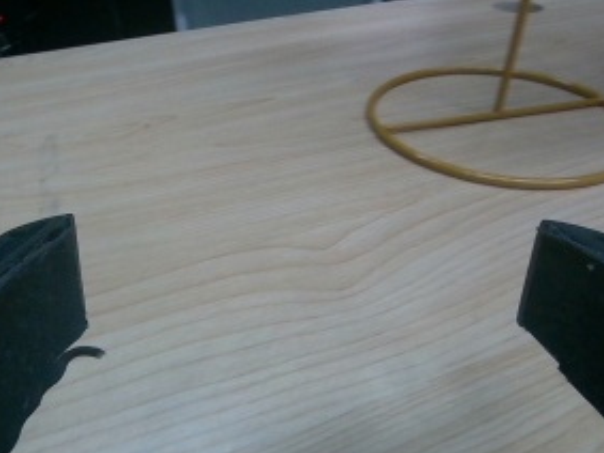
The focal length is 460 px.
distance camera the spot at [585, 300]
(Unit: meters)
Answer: 0.082
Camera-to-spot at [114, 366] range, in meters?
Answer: 0.161
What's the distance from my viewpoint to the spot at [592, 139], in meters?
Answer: 0.285
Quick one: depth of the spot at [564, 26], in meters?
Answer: 0.455
